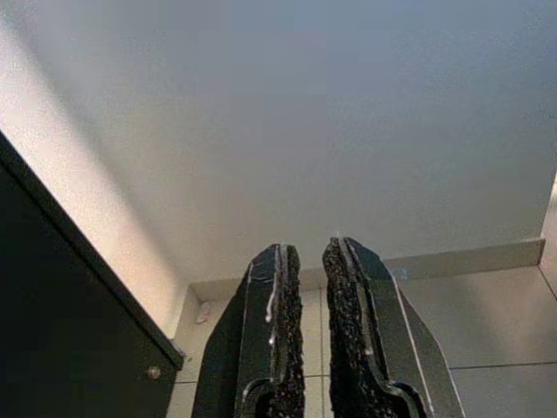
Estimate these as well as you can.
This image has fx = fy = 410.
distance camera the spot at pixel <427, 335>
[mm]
Maybe 72mm.
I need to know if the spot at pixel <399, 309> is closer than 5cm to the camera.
no
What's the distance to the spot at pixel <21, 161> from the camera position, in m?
The depth is 0.666m.
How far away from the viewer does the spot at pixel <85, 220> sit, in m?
Approximately 0.812m.
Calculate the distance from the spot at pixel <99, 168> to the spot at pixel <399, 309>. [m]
That's roughly 0.891m.
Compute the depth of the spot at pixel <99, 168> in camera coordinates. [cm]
About 86.1cm from the camera.
